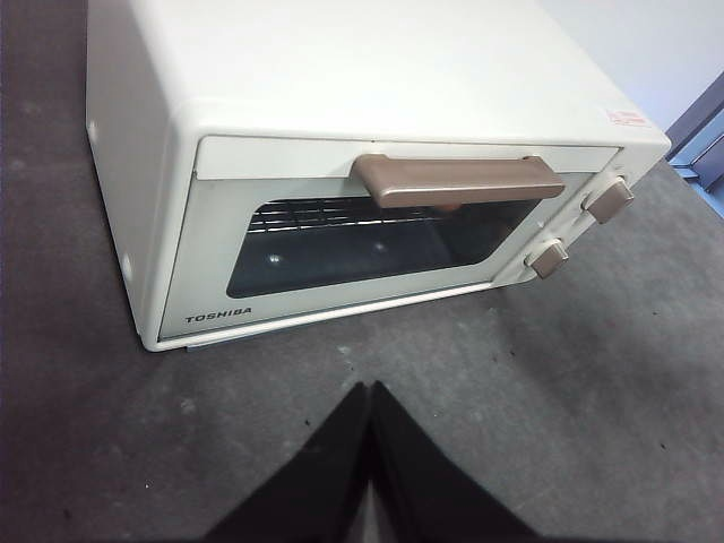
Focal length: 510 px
Of the spot at (646, 206) and the oven at pixel (339, 103), which one is farther from the camera? Reply in plain English. Of the oven at pixel (339, 103) and the spot at (646, 206), the one sitting further away is the spot at (646, 206).
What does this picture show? A white Toshiba toaster oven with a brown handle and two knobs sits on a dark surface, with dark pointed gripper fingers at the bottom of the view.
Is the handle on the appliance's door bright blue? No, the door handle is brown.
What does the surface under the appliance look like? A dark, speckled grey surface
